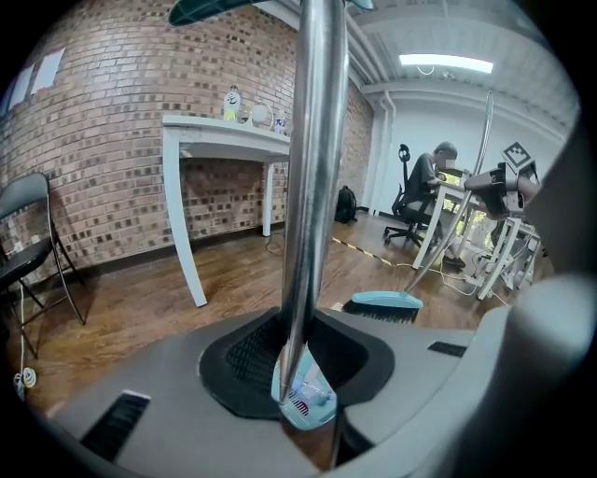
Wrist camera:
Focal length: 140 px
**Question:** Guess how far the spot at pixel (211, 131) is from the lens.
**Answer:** Approx. 37.2cm.

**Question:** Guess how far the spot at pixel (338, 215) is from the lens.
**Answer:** Approx. 208.4cm.

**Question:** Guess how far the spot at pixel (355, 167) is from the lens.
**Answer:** Approx. 241.9cm.

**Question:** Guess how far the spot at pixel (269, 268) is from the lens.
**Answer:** Approx. 91.2cm.

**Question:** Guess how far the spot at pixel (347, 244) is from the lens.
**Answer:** Approx. 138.6cm.

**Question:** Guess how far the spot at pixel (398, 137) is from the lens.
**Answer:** Approx. 212.2cm.

